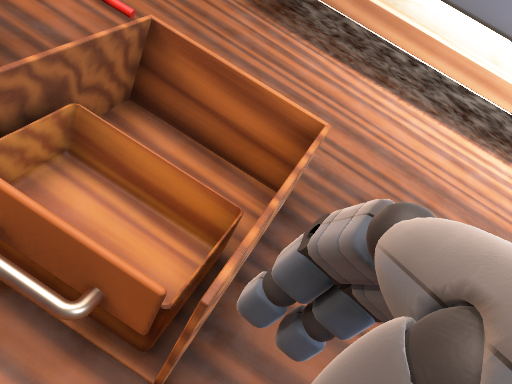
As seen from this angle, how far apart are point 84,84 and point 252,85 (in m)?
0.190

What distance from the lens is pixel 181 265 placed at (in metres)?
0.489

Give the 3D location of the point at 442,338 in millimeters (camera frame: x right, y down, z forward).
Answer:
(26, 20, 68)

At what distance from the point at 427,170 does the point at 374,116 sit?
0.153 meters

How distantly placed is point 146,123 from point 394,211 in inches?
22.00

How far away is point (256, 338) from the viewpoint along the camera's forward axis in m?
0.470

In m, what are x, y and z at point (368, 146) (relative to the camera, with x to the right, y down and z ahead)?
(0.196, -0.079, 0.848)

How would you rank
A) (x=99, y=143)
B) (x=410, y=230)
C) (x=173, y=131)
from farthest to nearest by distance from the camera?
(x=173, y=131)
(x=99, y=143)
(x=410, y=230)

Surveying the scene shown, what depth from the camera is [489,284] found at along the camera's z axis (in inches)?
2.77

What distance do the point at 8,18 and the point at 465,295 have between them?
77.3 cm

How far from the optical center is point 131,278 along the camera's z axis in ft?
1.146

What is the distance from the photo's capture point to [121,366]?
398 mm

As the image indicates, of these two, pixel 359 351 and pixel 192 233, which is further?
pixel 192 233

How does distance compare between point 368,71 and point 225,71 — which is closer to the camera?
point 225,71

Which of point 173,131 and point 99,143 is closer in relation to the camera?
point 99,143

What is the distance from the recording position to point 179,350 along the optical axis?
0.358 meters

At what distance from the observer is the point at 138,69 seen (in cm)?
63.1

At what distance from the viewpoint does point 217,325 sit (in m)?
0.463

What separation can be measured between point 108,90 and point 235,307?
12.08 inches

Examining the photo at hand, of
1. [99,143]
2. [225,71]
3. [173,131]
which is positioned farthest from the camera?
[173,131]

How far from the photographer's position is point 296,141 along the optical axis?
0.593 m

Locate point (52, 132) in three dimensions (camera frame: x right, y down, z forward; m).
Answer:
(-0.205, -0.060, 0.490)

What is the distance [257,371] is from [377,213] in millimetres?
361
